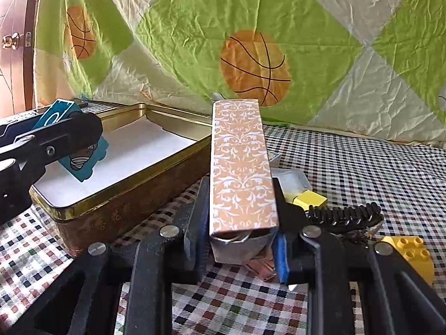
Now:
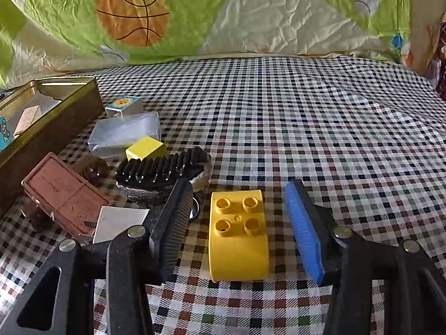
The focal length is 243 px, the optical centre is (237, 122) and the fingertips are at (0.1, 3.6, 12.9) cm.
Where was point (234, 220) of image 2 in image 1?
[412, 251]
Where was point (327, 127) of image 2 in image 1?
[424, 202]
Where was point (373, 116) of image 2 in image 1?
out of view
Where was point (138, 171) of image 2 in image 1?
[318, 216]
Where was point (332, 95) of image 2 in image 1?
[421, 178]
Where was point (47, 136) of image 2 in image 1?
[187, 167]
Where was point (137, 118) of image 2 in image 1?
[281, 172]
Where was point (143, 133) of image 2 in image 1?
[297, 186]
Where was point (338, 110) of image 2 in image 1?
[428, 190]
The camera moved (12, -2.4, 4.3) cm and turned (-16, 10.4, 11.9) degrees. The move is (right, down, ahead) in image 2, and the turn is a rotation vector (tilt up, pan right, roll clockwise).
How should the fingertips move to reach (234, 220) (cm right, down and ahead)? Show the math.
Same point in image 1: (412, 251)
Lens distortion: too large to triangulate
Estimated depth ≈ 12.5 cm
Right of the camera ≈ -0.2 cm
Down from the camera ≈ 5.3 cm
Offset = (right, down, depth) - fingertips = (-0.2, 5.3, 12.5) - (0.1, 3.6, 12.9) = (-0.3, 1.7, -0.4) cm
Is that point where the fingertips would close? maybe
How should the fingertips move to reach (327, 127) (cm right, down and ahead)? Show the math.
Same point in image 1: (424, 202)
Lens distortion: too large to triangulate
Estimated depth ≈ 27.1 cm
Right of the camera ≈ 10.5 cm
Down from the camera ≈ 0.6 cm
Offset = (right, down, depth) - fingertips = (10.5, 0.6, 27.1) - (0.1, 3.6, 12.9) = (10.4, -3.0, 14.2) cm
Is that point where the fingertips would close? no
